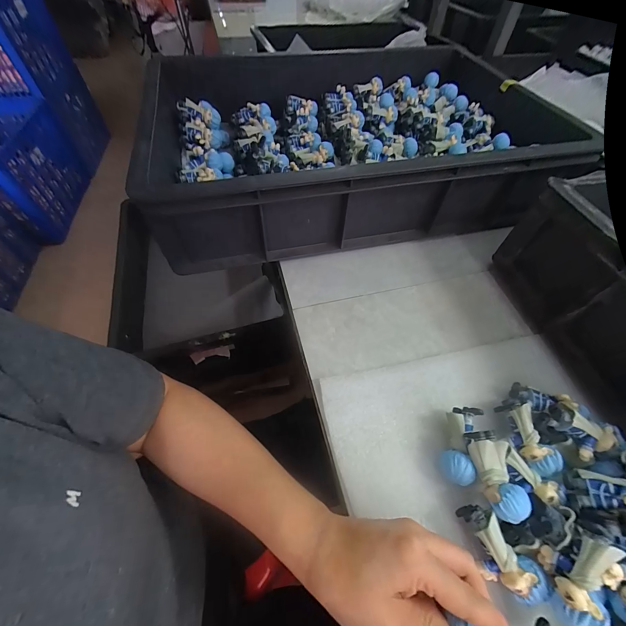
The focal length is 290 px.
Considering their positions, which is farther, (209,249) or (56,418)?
(209,249)

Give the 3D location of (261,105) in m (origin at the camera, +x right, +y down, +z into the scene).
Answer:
(-0.085, -0.339, 0.467)

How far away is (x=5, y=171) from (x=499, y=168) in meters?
1.849

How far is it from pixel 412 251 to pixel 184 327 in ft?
2.202

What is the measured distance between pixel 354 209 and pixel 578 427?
0.984ft

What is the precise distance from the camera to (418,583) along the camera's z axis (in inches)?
6.55

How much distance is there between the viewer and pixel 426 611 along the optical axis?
17.7 cm

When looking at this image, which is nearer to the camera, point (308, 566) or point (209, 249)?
point (308, 566)

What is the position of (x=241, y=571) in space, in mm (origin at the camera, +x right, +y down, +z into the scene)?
(-94, 342, 379)

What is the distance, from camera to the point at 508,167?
13.88 inches

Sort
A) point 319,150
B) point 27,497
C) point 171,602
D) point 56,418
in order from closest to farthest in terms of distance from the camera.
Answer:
point 27,497, point 56,418, point 171,602, point 319,150

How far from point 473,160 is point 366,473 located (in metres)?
0.355

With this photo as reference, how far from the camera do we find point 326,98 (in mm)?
529

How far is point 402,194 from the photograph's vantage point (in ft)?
1.155

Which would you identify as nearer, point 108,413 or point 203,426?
point 108,413

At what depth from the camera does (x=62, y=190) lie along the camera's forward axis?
1.529m

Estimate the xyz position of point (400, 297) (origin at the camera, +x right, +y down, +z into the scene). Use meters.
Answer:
(0.112, -0.019, 0.367)

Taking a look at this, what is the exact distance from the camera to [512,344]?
0.328m

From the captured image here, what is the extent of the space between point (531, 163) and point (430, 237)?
140mm

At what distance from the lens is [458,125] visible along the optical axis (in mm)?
493

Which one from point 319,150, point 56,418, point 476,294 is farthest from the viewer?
point 319,150

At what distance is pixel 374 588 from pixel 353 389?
0.148 meters

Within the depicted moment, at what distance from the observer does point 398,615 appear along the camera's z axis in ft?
0.552
